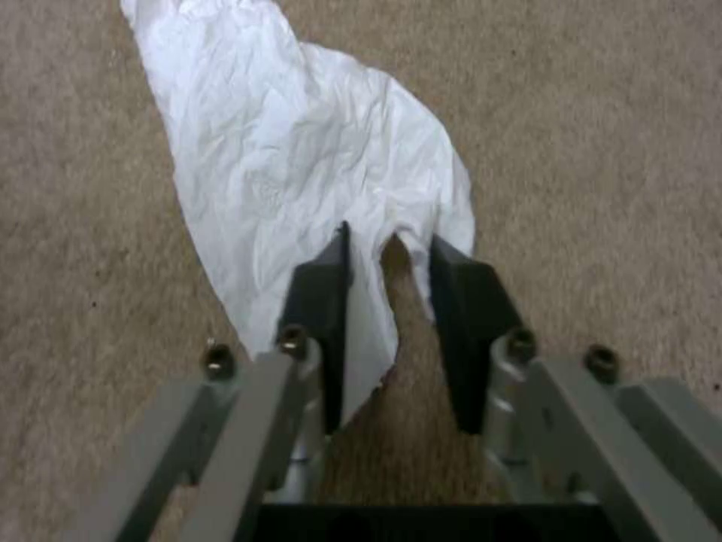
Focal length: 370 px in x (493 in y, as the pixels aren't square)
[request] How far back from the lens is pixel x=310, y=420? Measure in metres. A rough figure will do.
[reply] 0.08 m.
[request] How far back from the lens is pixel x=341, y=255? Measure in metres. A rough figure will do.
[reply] 0.11 m.
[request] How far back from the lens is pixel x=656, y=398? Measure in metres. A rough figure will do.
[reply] 0.07 m.
